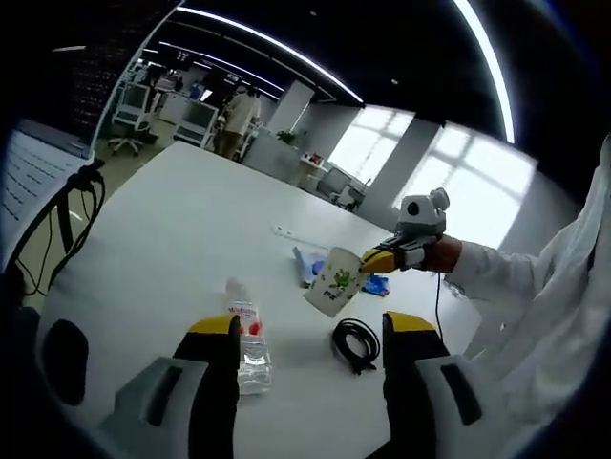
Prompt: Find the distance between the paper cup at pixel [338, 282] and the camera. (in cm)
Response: 25.3

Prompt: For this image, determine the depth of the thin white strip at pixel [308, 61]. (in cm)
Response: 306.4

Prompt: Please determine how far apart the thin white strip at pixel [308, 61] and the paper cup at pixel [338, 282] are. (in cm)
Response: 443.7

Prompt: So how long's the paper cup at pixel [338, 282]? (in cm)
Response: 8.8

